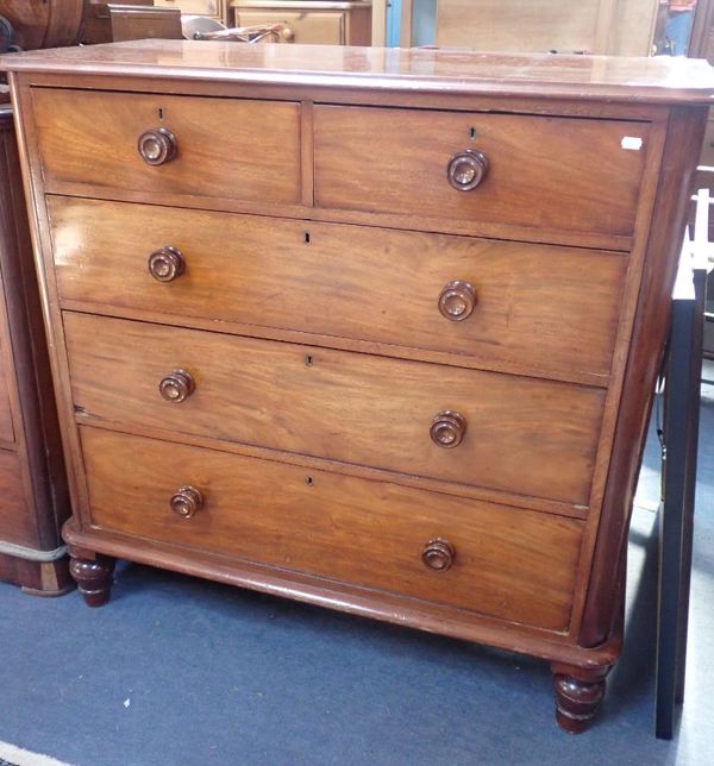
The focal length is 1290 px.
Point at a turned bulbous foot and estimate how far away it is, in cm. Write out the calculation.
Location: (577, 696)
Edges: (569, 733), (583, 670)
Size in pixels = sqrt((583 - 569)**2 + (733 - 670)**2) = 65 px
Actual size ~ 12.0 cm
Depth = focal length * actual size / size in pixels = 1290 * 12.0 / 65 = 238.2 cm
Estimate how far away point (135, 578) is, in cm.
283.7
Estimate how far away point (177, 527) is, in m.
2.594
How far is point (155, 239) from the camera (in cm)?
233.7
